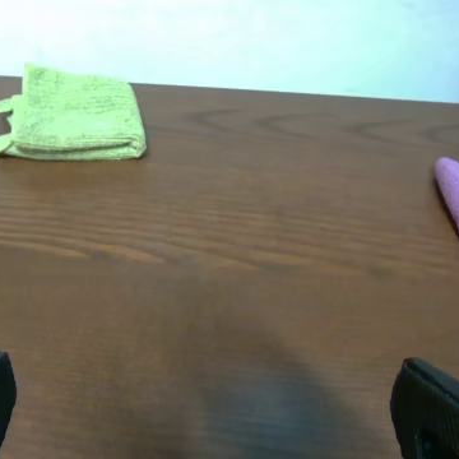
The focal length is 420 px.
1. Please indicate whether the robot's gripper is to the left or right of the green cloth at (74, 116) in the image.
right
2. Will moving the gripper forward by 250 millimetres undershoot the green cloth at (74, 116) at the fingertips? Write 1 for yes and 0 for no.
1
